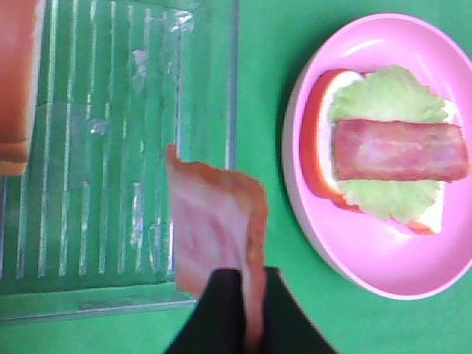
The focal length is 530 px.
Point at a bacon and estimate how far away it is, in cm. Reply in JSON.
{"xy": [381, 151], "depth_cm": 38.1}
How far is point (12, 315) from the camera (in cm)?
24.6
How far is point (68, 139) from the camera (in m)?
0.305
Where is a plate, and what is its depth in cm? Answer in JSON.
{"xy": [398, 264], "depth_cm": 41.0}
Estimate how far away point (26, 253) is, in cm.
29.0
